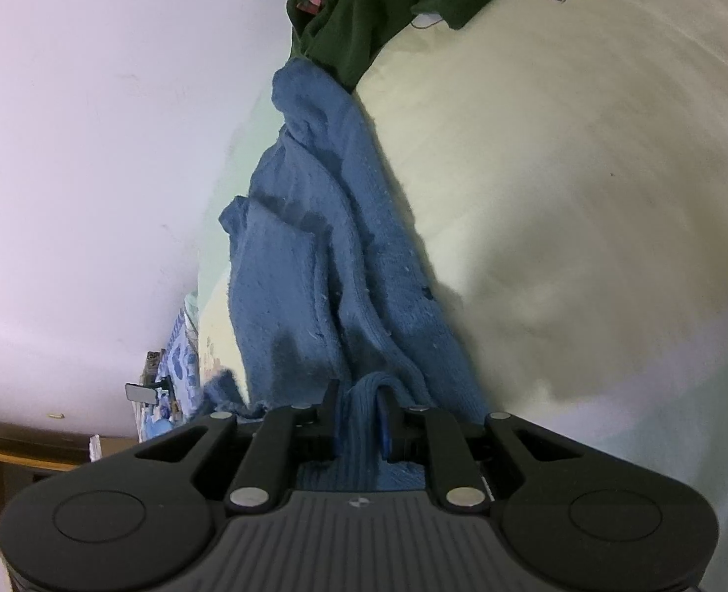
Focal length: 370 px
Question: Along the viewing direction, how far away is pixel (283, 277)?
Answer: approx. 8.9 inches

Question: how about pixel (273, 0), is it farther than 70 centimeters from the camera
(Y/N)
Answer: N

